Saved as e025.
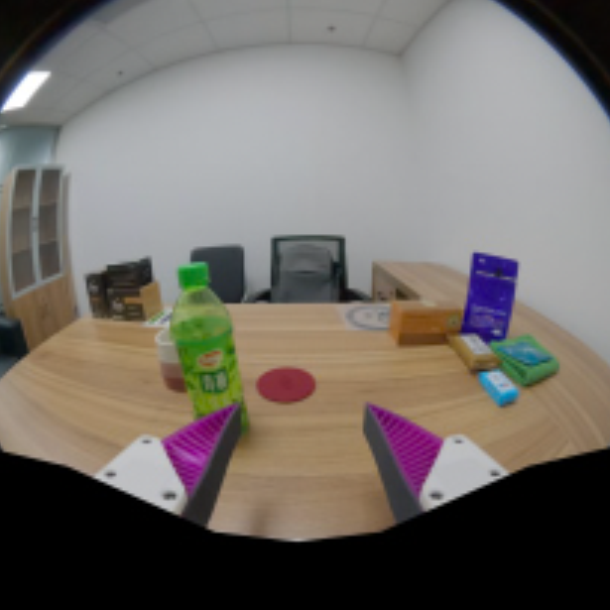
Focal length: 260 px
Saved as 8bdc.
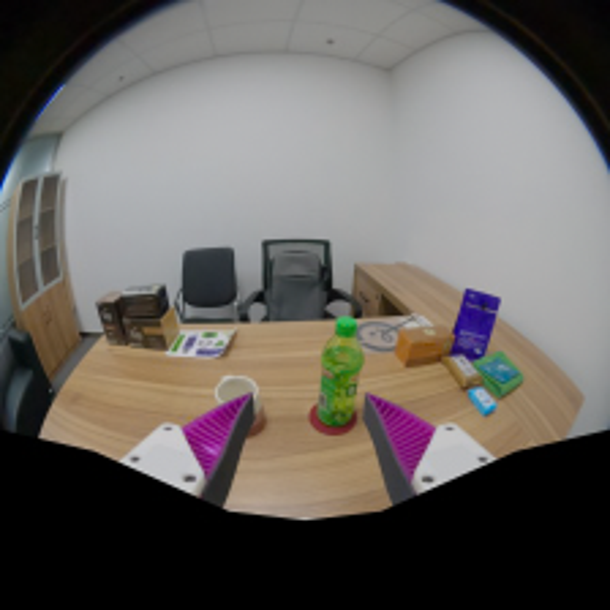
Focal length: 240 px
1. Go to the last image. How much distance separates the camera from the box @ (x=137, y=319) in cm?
I'd estimate 52.2 cm.
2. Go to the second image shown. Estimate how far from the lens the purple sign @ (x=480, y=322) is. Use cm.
Close to 51.9 cm.
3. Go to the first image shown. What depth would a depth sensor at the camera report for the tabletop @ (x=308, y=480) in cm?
Close to 21.9 cm.
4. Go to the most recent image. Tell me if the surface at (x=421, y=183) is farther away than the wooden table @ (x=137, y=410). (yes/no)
Yes
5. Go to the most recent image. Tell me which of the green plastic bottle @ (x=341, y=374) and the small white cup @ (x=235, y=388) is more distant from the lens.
That would be the small white cup.
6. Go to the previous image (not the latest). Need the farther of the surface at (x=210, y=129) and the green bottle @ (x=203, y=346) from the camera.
The surface at (x=210, y=129).
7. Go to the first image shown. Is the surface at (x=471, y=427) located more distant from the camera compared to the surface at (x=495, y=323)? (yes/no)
No
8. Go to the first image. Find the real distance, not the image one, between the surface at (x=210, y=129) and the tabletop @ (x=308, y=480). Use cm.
Around 199.1 cm, point to point.
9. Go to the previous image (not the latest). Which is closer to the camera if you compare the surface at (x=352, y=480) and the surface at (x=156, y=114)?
The nearer one is the surface at (x=352, y=480).
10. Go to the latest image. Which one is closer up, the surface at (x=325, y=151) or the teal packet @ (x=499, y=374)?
That's the teal packet @ (x=499, y=374).
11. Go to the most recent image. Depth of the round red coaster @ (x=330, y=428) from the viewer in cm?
About 38.0 cm from the camera.
